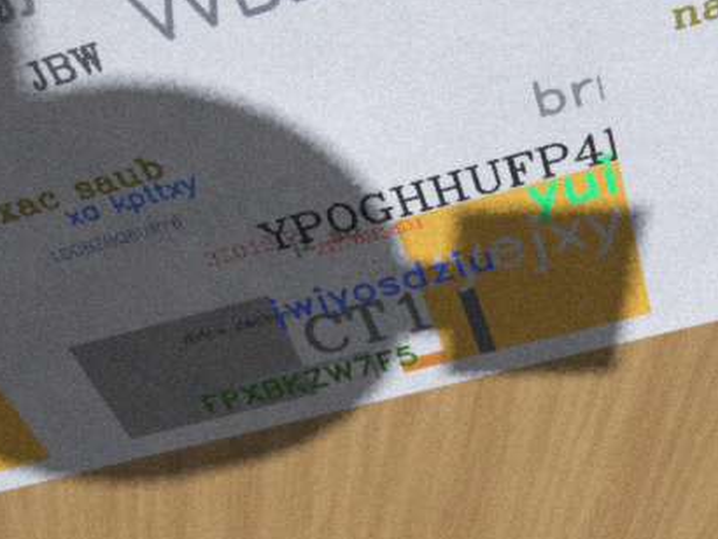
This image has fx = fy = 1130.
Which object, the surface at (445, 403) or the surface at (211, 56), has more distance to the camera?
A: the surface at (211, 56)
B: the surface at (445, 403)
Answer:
B
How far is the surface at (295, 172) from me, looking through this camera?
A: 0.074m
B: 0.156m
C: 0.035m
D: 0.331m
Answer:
B
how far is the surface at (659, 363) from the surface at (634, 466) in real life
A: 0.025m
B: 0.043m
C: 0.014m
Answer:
A
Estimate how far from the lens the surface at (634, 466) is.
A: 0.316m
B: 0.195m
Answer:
B
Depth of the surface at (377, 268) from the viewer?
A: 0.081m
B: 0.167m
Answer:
B
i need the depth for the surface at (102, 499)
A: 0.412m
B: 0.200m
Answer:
B
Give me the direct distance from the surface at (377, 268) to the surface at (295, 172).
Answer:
0.021m
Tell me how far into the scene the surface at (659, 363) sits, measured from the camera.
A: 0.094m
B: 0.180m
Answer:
B
